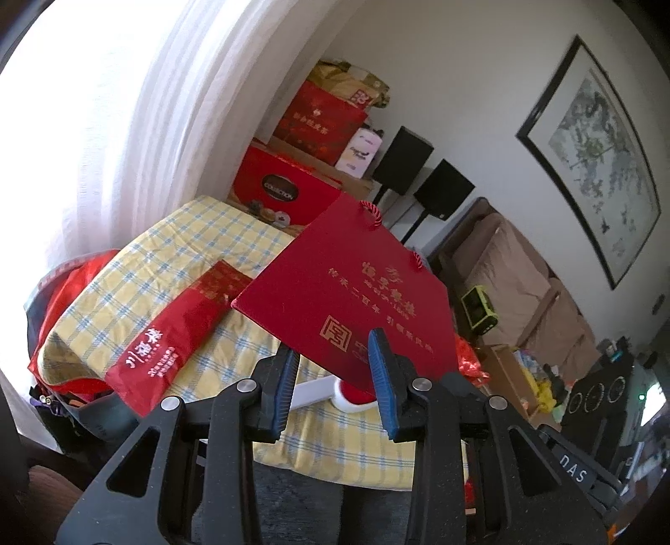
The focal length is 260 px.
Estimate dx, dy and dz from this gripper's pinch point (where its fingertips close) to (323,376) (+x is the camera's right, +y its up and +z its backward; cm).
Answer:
(-1.1, -9.8, -18.1)

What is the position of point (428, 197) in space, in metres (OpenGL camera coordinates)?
(0.410, 0.319, -1.025)

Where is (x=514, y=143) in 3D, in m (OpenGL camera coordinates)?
(0.909, 0.640, -0.940)

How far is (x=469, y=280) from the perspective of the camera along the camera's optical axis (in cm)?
104.5

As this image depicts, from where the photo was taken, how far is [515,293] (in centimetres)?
100.2

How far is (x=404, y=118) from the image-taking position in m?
0.973

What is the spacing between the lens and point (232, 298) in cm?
31.9

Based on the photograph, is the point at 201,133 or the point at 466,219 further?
the point at 466,219

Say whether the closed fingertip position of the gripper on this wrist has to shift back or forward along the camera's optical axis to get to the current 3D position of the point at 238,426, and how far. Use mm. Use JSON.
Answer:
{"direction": "back", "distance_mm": 72}

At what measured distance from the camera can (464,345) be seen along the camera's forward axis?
1.211 ft

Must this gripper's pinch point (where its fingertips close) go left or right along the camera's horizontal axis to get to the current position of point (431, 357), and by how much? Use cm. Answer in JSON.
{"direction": "right", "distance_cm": 6.5}

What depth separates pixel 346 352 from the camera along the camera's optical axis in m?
0.115

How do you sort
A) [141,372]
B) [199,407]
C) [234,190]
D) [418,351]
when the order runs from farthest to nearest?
[234,190] → [141,372] → [418,351] → [199,407]

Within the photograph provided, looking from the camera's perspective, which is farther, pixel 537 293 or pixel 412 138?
pixel 537 293

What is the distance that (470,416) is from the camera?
0.210 ft

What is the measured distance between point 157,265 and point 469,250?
1.203 meters

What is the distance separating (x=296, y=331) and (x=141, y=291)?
0.268 meters

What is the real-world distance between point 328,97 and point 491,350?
1.075m

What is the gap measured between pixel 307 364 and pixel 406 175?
79.2cm

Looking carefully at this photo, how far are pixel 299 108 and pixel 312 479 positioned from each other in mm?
852

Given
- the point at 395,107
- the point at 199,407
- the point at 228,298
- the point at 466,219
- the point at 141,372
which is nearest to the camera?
the point at 199,407

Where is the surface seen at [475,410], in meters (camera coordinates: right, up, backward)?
(0.047, -0.045, -0.066)

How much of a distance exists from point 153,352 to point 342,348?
21.6cm

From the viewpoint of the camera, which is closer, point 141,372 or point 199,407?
point 199,407

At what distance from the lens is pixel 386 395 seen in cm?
7.8

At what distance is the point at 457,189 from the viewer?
96.3cm

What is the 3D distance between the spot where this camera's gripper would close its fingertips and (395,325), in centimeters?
4.5
